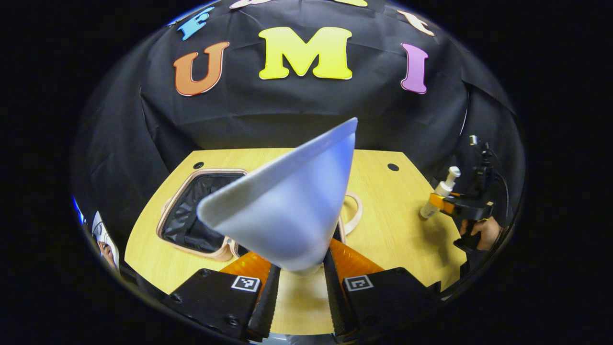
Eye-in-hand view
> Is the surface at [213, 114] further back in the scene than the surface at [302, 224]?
yes
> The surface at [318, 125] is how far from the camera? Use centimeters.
56.5
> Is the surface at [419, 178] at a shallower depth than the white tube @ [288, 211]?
no
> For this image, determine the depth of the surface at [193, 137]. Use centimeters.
57.1
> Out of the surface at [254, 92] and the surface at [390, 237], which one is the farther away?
surface at [254, 92]
